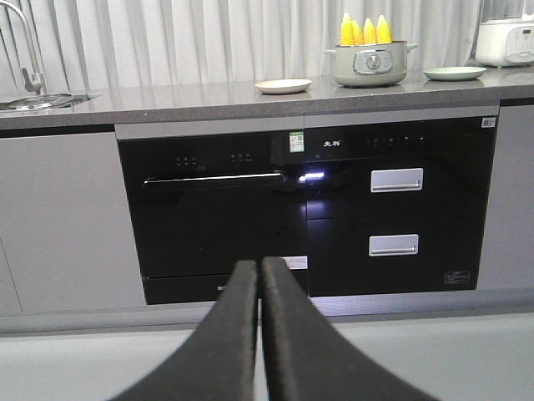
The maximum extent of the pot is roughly 0.24 meters.
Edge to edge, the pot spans 0.12 meters.
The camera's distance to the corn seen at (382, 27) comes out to 1.43 meters.
